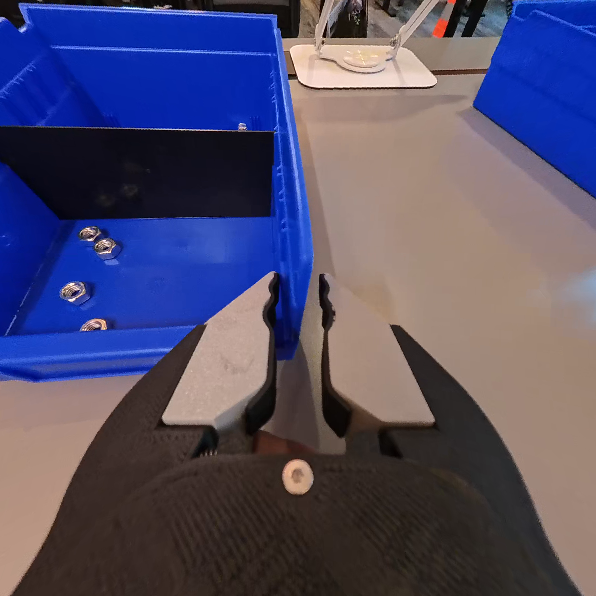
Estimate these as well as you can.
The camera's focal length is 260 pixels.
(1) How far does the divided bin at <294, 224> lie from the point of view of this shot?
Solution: 11.8 cm
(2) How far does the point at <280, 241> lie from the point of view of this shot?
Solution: 15.8 cm
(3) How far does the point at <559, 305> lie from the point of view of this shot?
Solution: 20.8 cm
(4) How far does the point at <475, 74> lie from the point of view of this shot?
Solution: 44.1 cm
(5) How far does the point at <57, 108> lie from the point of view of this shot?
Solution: 23.5 cm
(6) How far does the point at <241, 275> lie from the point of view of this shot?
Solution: 20.8 cm
